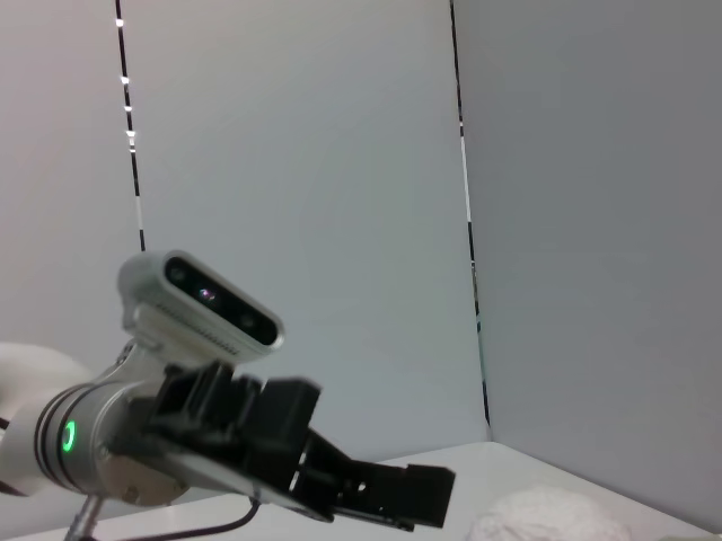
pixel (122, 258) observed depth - 0.764 m
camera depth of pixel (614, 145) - 0.635 m
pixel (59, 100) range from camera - 0.741 m
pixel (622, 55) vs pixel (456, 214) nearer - Pixel (622, 55)
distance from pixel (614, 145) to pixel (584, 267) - 0.126 m
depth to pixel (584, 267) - 0.692 m
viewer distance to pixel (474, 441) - 0.895 m
